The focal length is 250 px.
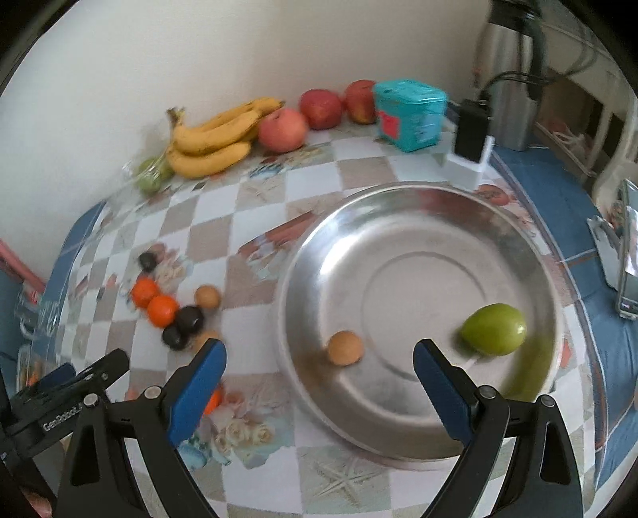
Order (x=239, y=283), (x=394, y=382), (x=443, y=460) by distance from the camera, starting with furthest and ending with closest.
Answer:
(x=239, y=283), (x=394, y=382), (x=443, y=460)

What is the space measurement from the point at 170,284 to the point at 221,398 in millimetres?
152

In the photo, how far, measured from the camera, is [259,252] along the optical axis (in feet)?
0.806

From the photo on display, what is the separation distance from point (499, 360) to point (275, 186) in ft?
1.001

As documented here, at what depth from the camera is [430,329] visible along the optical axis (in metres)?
0.177

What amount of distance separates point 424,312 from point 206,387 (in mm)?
166

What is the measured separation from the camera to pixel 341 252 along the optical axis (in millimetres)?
219

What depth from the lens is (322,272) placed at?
0.689ft

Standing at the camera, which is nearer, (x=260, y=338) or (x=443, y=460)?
(x=443, y=460)

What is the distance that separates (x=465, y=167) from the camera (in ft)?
0.729

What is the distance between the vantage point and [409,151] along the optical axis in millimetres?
285

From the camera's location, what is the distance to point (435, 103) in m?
0.222

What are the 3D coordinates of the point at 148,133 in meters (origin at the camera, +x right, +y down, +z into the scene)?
(-0.376, -0.311, 0.377)

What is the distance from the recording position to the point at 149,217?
13.05 inches

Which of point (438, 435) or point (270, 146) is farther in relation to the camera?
point (270, 146)

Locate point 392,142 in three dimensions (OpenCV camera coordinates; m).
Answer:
(0.106, -0.187, 0.302)

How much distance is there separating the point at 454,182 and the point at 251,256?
25.2 cm

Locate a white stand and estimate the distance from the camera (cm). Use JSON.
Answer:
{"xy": [465, 173], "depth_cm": 22.9}
